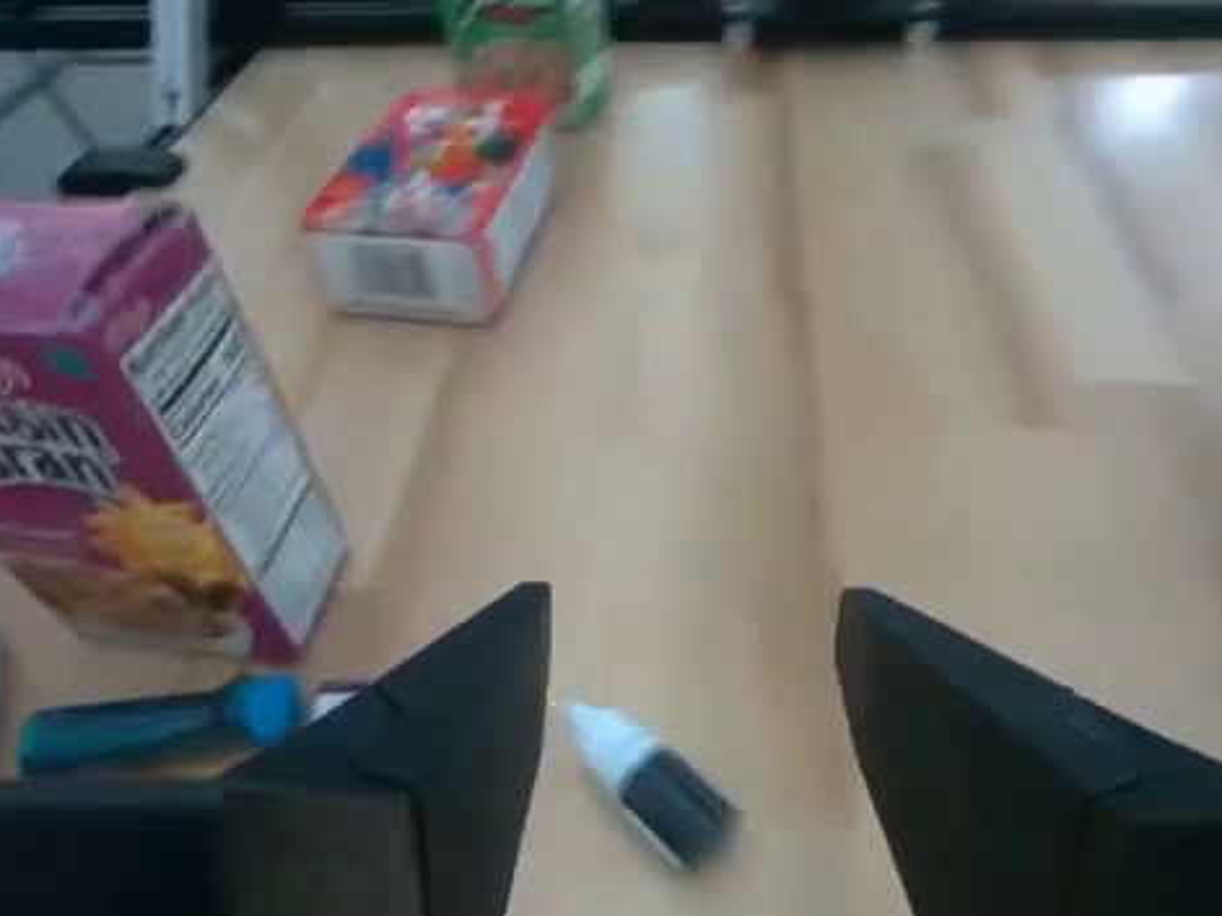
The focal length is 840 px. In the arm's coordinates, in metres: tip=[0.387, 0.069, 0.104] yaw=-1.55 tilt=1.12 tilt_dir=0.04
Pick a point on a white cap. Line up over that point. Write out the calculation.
White cap: at (611, 738)
Where the gripper would land: (699, 898)
Error right in the picture ≈ -0.020 m
Error up in the picture ≈ 0.033 m
Picture right, in the arm's axes = (cos(yaw), sin(yaw)) = (cos(-1.55), sin(-1.55)) = (0.021, -1.000)
Picture up, in the arm's axes = (-sin(yaw), cos(yaw)) = (1.000, 0.021)
Move = error right · picture right + error up · picture up = -0.020 · (0.021, -1.000) + 0.033 · (1.000, 0.021) = (0.033, 0.021) m
Target = tip + move = (0.387, 0.069) + (0.033, 0.021) = (0.420, 0.090) m
Length of the move = √(0.033² + 0.021²) = 0.039 m
Lined up to begin with (within 0.02 m)? 0.039 ≥ 0.02, so no
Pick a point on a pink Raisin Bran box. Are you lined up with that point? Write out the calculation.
Pink Raisin Bran box: at (97, 426)
Where the gripper would land: (699, 898)
Error right in the picture ≈ -0.122 m
Error up in the picture ≈ 0.063 m
Picture right, in the arm's axes = (cos(yaw), sin(yaw)) = (cos(-1.55), sin(-1.55)) = (0.021, -1.000)
Picture up, in the arm's axes = (-sin(yaw), cos(yaw)) = (1.000, 0.021)
Move = error right · picture right + error up · picture up = -0.122 · (0.021, -1.000) + 0.063 · (1.000, 0.021) = (0.060, 0.123) m
Target = tip + move = (0.387, 0.069) + (0.060, 0.123) = (0.447, 0.192) m
Length of the move = √(0.060² + 0.123²) = 0.137 m
Lined up (within 0.02 m)? 0.137 ≥ 0.02, so no
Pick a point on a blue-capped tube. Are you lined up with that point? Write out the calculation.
Blue-capped tube: at (159, 727)
Where the gripper would land: (699, 898)
Error right in the picture ≈ -0.134 m
Error up in the picture ≈ 0.036 m
Picture right, in the arm's axes = (cos(yaw), sin(yaw)) = (cos(-1.55), sin(-1.55)) = (0.021, -1.000)
Picture up, in the arm's axes = (-sin(yaw), cos(yaw)) = (1.000, 0.021)
Move = error right · picture right + error up · picture up = -0.134 · (0.021, -1.000) + 0.036 · (1.000, 0.021) = (0.033, 0.135) m
Target = tip + move = (0.387, 0.069) + (0.033, 0.135) = (0.420, 0.204) m
Length of the move = √(0.033² + 0.135²) = 0.139 m
Lined up (within 0.02 m)? 0.139 ≥ 0.02, so no
